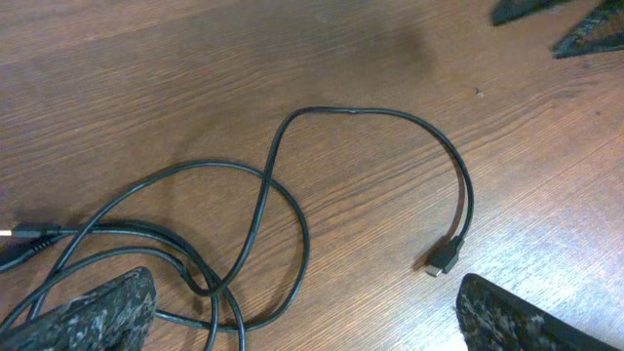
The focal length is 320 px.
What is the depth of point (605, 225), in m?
0.371
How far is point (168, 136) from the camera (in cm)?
29.2
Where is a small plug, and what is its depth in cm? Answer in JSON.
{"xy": [443, 258], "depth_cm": 30.6}
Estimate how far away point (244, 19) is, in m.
0.347
